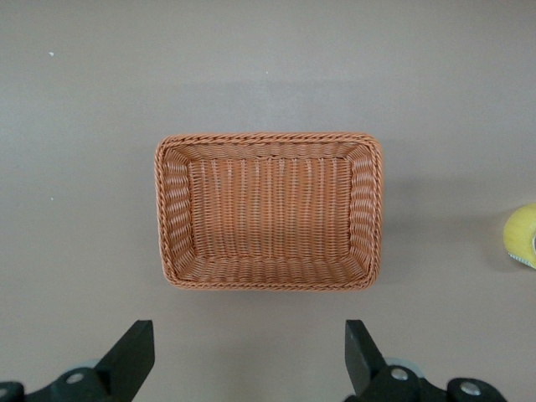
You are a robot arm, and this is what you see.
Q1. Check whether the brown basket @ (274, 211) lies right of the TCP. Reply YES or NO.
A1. YES

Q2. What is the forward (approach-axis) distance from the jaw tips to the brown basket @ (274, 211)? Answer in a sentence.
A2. Looking down the gripper's axis, the fingertips are behind the brown basket @ (274, 211) by 0.396 m.

